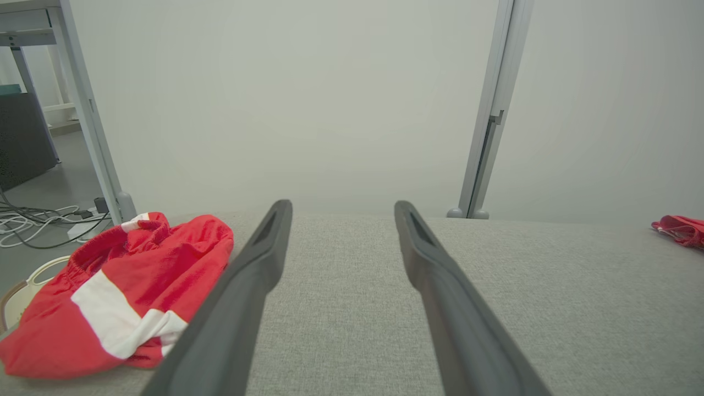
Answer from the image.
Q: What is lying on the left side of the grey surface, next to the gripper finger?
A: A crumpled red and white cloth
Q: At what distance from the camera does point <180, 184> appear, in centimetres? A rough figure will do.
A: 76 centimetres
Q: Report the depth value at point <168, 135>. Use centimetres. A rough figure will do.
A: 70 centimetres
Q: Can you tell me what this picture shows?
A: Two dark grey gripper fingers reach over a grey fabric-like surface, with a crumpled red and white cloth on the left, a bit of red fabric at the right edge, and pale panels with metal frames behind.
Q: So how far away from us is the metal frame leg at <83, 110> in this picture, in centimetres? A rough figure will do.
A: 70 centimetres
